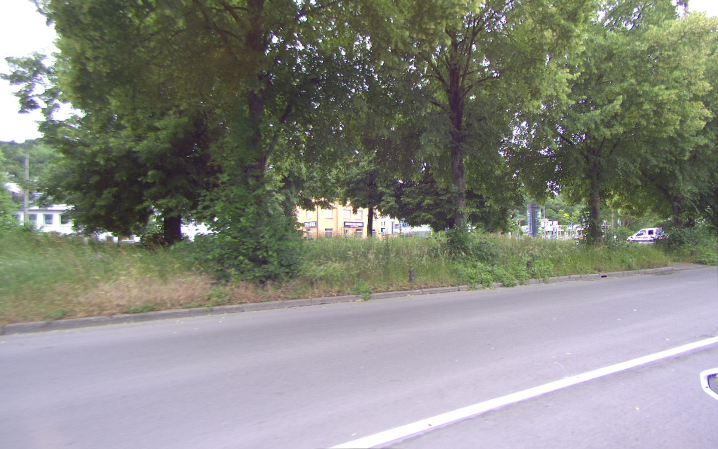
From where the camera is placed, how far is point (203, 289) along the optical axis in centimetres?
715

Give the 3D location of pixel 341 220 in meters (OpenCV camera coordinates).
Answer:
(-3.76, -1.27, 68.48)

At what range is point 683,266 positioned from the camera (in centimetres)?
1557

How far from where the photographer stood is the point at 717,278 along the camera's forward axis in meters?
11.3

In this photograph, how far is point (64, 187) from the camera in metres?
13.6

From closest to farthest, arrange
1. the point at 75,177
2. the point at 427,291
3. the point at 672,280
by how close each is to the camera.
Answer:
1. the point at 427,291
2. the point at 672,280
3. the point at 75,177

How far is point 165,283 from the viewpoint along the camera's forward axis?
285 inches

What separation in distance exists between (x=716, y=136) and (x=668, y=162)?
6.79ft

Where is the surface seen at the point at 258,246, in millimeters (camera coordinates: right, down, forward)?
(-2349, 411, 8352)

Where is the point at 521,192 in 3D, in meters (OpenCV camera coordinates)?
(8.00, -1.68, 18.46)

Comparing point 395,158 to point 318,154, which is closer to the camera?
point 318,154

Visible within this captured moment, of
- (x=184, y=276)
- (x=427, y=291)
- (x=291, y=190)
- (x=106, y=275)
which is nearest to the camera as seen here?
(x=184, y=276)

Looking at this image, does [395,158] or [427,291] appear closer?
[427,291]

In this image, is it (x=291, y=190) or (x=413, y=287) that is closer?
(x=413, y=287)

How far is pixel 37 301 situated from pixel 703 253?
25.2m

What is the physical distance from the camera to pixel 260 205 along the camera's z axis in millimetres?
8945

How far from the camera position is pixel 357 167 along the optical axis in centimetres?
2963

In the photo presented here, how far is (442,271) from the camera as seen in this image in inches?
403

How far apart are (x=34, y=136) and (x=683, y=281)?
22020 mm

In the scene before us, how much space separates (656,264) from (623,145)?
19.1ft

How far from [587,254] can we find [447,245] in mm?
5627

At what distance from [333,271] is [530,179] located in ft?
46.0

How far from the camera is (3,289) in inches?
229
